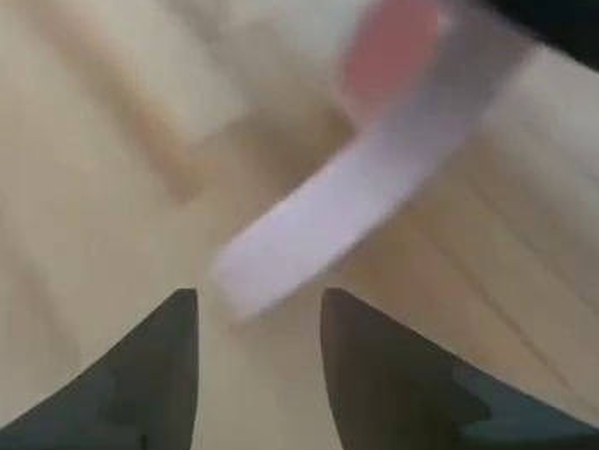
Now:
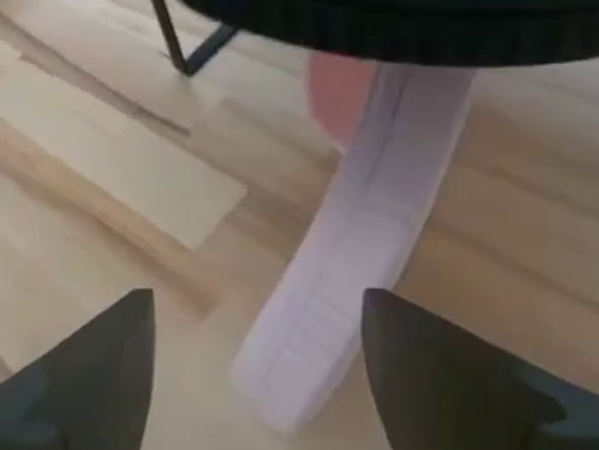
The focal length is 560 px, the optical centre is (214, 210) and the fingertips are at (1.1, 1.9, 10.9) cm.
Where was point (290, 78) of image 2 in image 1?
[326, 23]
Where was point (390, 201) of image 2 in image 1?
[383, 174]
